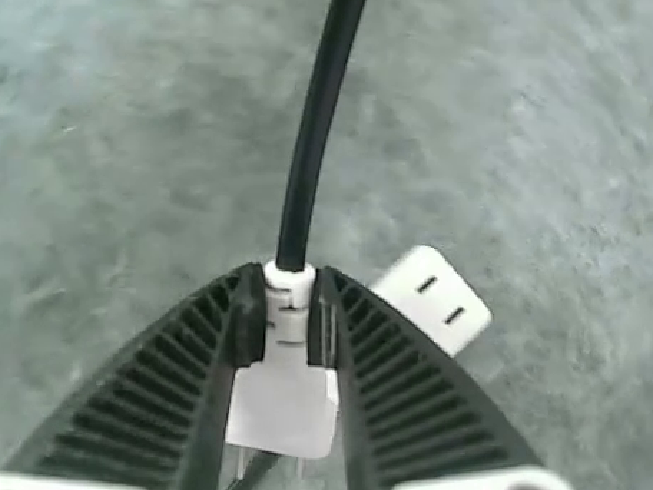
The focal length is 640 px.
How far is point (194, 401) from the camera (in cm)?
9.3
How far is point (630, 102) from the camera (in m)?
0.240
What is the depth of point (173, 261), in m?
0.207
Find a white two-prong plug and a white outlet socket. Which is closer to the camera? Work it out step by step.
White two-prong plug: pixel (279, 388), depth ≈ 14.1 cm
White outlet socket: pixel (433, 297), depth ≈ 19.1 cm
Depths: 14.1 < 19.1
Answer: white two-prong plug
